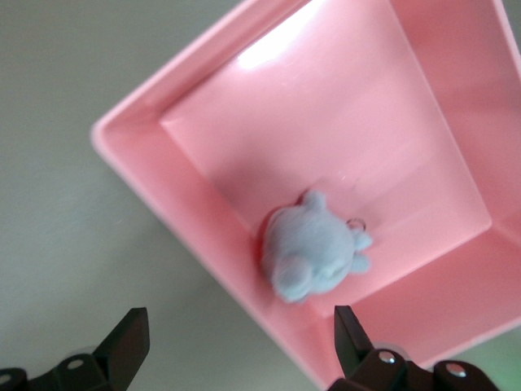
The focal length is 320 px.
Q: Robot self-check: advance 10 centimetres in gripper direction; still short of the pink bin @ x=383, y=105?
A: yep
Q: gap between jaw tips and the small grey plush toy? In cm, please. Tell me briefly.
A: Approximately 12.3 centimetres.
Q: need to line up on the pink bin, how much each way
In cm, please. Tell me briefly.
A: Roughly 12.2 centimetres right and 12.8 centimetres up.
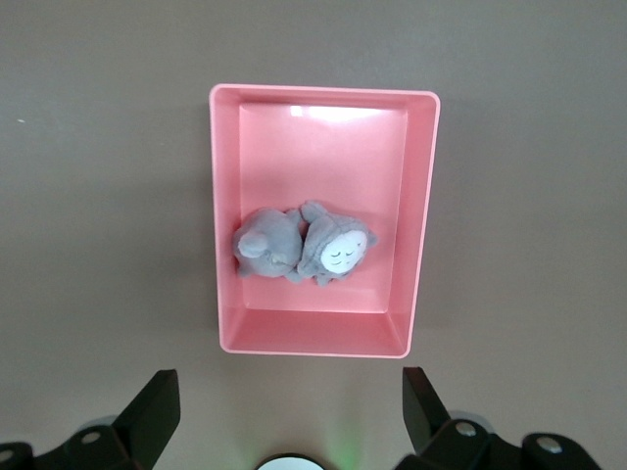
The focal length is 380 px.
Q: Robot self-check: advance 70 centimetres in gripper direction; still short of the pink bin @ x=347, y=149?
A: nope
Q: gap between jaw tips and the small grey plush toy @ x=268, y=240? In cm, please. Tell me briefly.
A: Approximately 31.4 centimetres.
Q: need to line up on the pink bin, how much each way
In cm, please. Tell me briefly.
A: Roughly 5.6 centimetres right and 13.5 centimetres up.
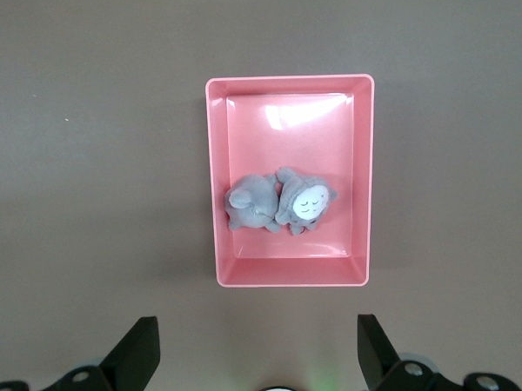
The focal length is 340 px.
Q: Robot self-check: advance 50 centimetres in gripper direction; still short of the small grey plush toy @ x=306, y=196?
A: nope
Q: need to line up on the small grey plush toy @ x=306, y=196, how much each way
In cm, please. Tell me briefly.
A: Roughly 5.6 centimetres right and 1.9 centimetres up.
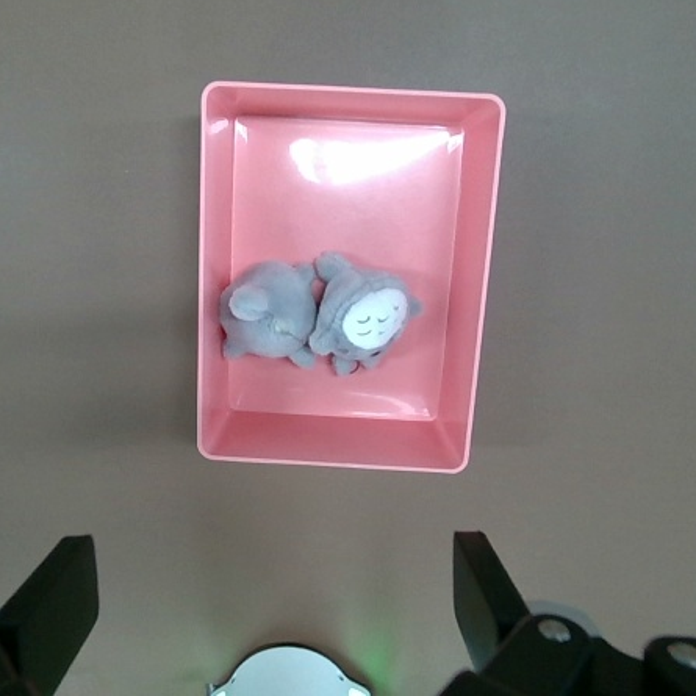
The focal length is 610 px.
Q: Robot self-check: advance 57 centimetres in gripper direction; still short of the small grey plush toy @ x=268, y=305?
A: nope
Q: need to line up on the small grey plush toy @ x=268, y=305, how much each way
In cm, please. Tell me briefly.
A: Roughly 2.7 centimetres left and 3.1 centimetres up.
